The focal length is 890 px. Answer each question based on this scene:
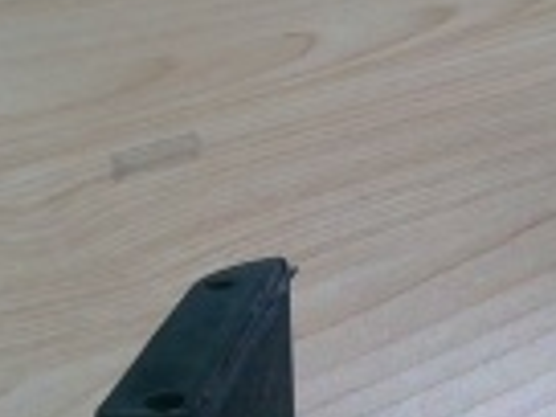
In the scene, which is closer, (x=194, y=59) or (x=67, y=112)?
(x=67, y=112)

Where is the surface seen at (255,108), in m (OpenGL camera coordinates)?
(-0.005, 0.025, -0.234)

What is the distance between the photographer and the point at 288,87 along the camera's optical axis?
0.24 meters

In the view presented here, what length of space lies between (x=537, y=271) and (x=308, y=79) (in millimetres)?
89

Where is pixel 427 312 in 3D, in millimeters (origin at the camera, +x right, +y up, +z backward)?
(31, -22, -179)

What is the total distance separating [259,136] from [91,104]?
0.141 ft

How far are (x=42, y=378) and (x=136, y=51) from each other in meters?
0.11

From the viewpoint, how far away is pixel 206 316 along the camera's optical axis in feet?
0.28

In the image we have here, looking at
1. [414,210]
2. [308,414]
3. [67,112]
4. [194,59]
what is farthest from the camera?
[194,59]

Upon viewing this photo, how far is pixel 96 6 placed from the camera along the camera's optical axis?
0.27m

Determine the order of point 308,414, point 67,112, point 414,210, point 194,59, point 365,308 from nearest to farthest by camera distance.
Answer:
point 308,414
point 365,308
point 414,210
point 67,112
point 194,59

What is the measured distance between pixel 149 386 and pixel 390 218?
13.4 centimetres

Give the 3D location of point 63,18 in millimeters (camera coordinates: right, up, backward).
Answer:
(-58, 53, -265)

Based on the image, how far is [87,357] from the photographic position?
0.17 metres

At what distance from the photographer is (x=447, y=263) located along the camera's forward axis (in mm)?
191

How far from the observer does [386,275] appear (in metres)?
0.19

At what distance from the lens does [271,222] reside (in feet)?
0.66

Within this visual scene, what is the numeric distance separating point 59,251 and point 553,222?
110mm

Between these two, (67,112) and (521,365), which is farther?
(67,112)

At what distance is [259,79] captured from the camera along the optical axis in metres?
0.24

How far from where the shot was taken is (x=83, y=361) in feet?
0.55

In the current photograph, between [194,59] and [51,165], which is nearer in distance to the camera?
[51,165]

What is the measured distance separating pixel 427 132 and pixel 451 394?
86 millimetres
